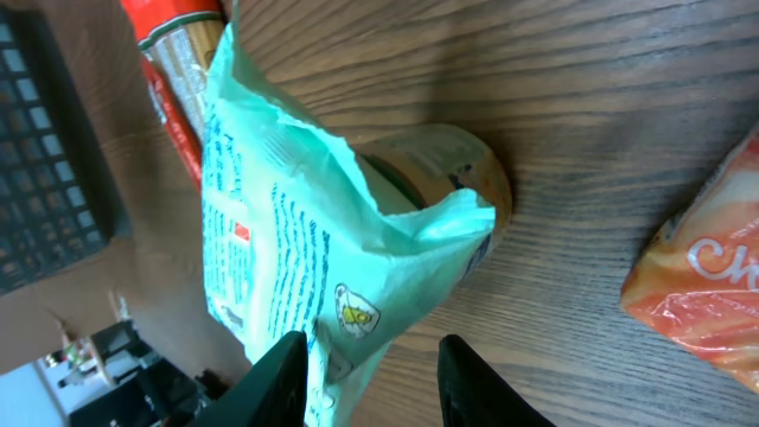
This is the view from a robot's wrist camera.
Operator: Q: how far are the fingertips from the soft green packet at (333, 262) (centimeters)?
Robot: About 3.0 cm straight-line.
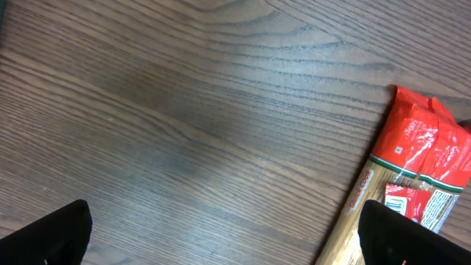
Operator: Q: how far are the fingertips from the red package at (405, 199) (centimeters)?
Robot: About 19.8 cm straight-line.
